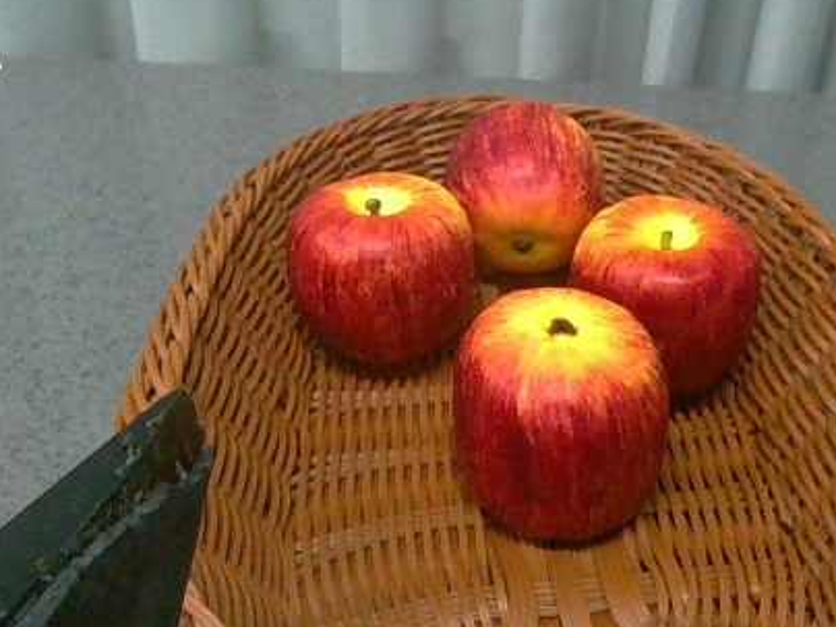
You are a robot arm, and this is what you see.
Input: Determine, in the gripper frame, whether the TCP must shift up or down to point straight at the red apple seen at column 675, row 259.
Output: In the tool frame, pointing straight at the red apple seen at column 675, row 259 requires the gripper to move down.
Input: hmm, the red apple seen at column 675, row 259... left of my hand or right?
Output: Right, I think.
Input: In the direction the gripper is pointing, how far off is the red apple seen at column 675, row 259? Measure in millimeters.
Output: 161 millimeters in the pointing direction.
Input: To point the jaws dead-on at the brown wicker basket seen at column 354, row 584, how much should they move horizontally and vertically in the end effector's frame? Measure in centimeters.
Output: Move 3.8 centimeters to the left and 13.9 centimeters down.
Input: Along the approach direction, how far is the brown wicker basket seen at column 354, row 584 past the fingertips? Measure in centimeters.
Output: Around 7.8 centimeters forward.
